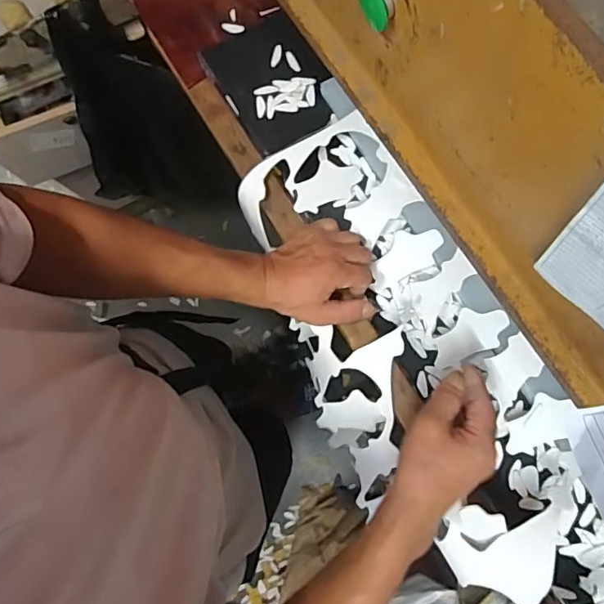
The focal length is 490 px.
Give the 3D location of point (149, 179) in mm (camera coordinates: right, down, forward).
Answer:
(-299, -248, 988)

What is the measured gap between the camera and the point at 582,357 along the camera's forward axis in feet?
1.527

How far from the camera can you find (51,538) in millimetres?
256

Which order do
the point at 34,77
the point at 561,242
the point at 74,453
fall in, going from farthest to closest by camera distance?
the point at 34,77 > the point at 561,242 > the point at 74,453

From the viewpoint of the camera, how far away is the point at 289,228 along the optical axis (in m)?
0.588

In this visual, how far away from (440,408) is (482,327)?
148mm

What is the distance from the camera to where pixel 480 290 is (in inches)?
21.82

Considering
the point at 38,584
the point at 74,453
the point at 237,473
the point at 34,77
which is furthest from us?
the point at 34,77

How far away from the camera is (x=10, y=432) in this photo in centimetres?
26.6

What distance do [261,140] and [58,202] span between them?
294mm

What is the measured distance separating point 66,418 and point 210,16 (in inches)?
22.42

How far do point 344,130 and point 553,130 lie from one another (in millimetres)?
314

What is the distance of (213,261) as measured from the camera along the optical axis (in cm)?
48.1

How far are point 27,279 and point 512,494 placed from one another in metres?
0.524

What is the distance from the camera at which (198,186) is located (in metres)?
1.008

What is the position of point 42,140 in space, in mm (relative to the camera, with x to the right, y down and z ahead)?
(-459, -294, 901)

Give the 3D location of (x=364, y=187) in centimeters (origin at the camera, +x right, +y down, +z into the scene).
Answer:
(8.1, -14.7, 60.5)

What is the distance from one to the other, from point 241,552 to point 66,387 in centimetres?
32.5

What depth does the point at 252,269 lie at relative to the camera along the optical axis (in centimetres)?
50.4

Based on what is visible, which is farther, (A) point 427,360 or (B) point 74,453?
(A) point 427,360

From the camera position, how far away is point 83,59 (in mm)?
781

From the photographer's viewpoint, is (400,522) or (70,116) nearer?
(400,522)

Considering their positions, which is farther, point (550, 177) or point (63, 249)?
point (63, 249)
